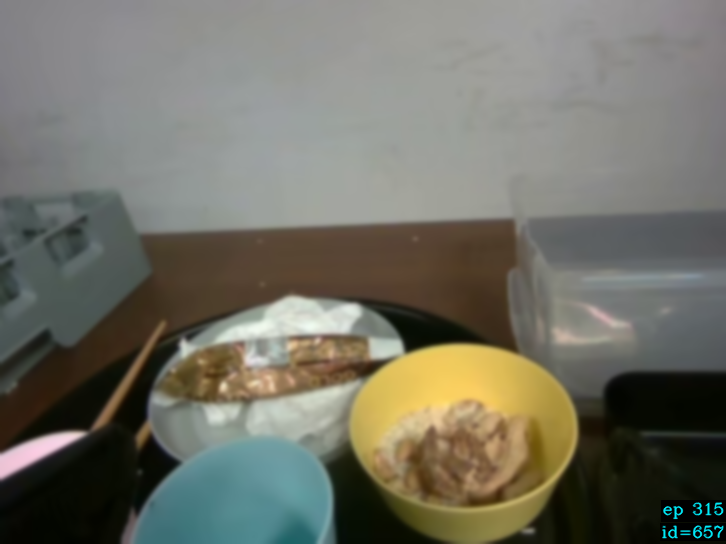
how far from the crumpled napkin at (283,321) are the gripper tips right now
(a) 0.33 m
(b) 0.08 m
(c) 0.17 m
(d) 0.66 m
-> (a) 0.33 m
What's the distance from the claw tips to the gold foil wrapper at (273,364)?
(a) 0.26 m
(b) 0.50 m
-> (a) 0.26 m
